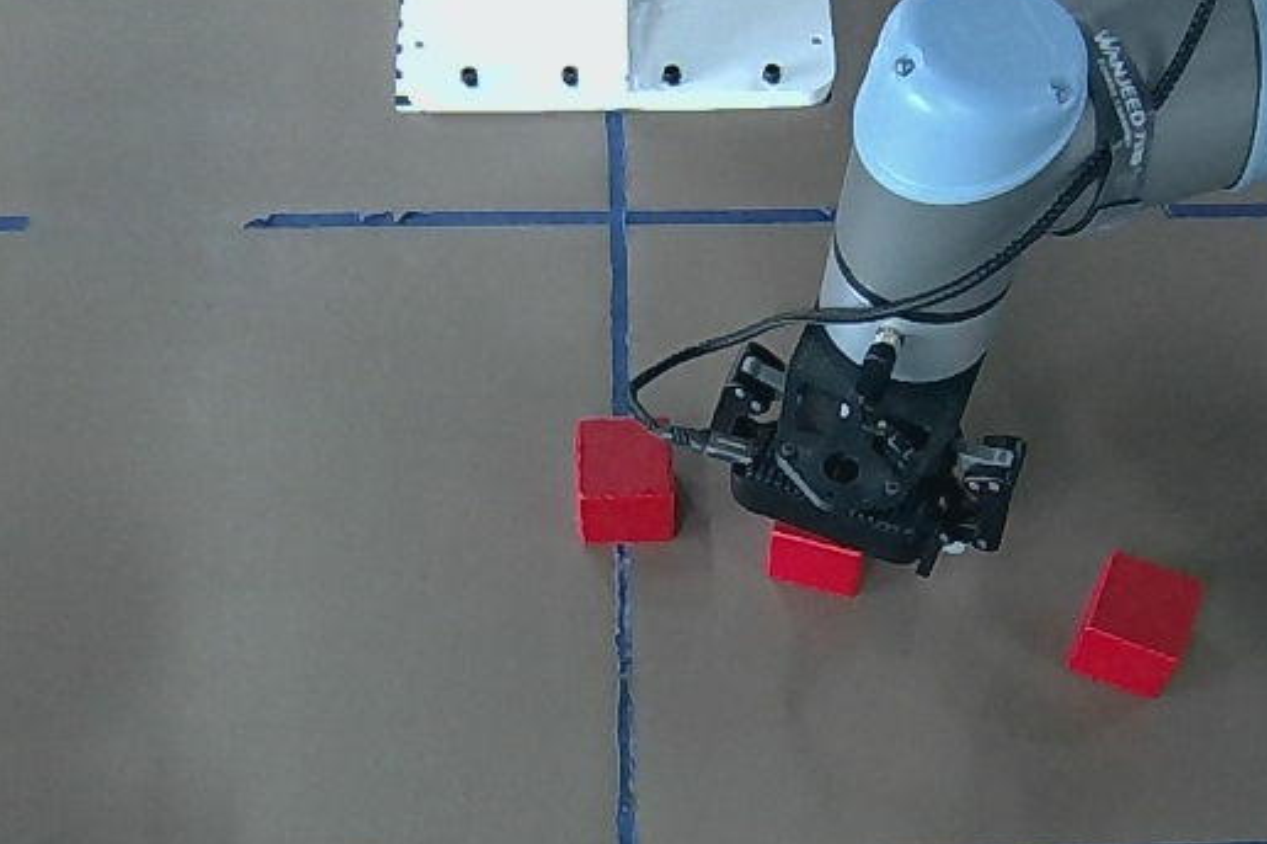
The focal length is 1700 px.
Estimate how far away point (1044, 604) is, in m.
0.906
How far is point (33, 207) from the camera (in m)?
0.976
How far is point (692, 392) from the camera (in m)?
0.949
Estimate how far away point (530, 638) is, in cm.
88.4
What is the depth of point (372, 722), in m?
0.860
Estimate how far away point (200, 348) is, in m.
0.953
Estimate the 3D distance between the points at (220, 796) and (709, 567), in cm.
27.5
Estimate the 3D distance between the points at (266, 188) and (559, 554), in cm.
29.9
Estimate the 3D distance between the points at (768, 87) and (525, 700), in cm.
41.7
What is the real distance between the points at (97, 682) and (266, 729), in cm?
9.2
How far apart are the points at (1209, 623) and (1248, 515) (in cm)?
7.1
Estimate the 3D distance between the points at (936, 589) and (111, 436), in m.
0.453
